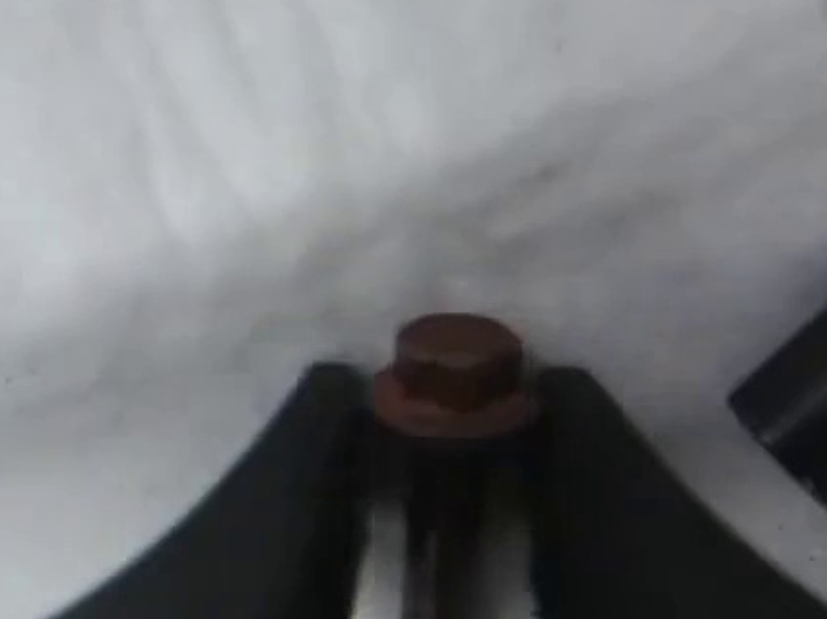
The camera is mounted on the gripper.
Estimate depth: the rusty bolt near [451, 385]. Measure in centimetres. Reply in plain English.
The rusty bolt near [451, 385] sits 10.6 cm from the camera.
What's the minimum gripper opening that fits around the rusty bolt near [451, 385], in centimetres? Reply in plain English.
The rusty bolt near [451, 385] is roughly 1.7 cm across.
